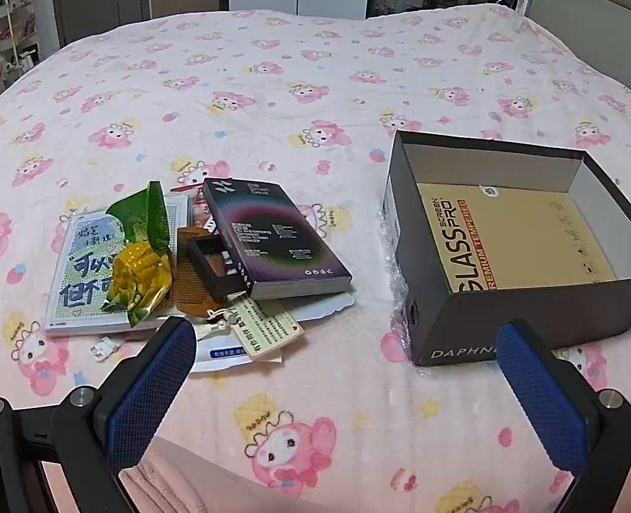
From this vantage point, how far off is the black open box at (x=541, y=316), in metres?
0.27 m.

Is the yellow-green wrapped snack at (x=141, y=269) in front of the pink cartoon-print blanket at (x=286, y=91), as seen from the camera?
Yes.

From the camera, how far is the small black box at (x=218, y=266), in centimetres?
34 cm.

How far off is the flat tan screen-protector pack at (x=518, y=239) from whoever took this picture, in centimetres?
39 cm.

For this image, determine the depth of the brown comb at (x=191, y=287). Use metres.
0.33 m.

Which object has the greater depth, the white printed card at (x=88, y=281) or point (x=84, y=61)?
Point (x=84, y=61).

